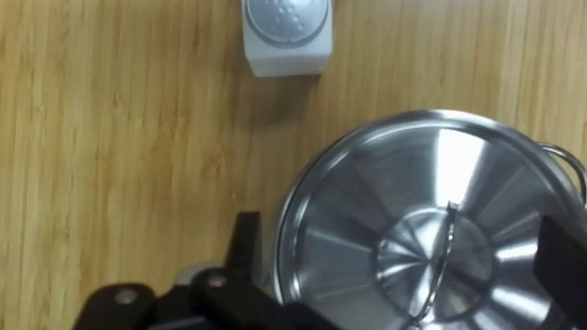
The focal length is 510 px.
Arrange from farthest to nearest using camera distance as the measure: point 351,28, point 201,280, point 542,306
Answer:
1. point 351,28
2. point 542,306
3. point 201,280

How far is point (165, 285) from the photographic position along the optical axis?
0.874 ft

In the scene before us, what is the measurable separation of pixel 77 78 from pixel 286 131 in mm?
111

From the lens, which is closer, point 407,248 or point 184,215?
point 407,248

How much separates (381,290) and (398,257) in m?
0.01

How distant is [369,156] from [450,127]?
3.3 centimetres

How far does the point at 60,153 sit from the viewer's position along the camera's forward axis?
0.27 meters

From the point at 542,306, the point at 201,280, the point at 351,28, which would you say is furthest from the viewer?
the point at 351,28

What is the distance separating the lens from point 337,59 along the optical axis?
25.7 cm

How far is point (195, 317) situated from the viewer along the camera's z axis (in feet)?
0.37

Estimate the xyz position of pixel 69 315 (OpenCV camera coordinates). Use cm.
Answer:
(-11.7, 7.9, 27.0)

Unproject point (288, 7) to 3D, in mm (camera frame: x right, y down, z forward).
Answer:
(-2, -58, 190)

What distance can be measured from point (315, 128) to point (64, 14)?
0.14 meters

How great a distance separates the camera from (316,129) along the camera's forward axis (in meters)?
0.26

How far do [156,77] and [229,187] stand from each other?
68 mm

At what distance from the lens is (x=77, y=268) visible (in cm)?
26.9

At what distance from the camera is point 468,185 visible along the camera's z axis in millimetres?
197

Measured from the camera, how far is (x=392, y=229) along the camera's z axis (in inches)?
7.89

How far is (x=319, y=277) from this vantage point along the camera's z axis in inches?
7.96

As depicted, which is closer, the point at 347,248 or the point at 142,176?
the point at 347,248

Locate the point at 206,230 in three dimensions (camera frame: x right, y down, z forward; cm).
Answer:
(-4.5, 3.4, 26.4)

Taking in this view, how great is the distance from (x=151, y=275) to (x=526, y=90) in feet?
0.70

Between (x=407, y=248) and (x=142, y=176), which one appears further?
(x=142, y=176)
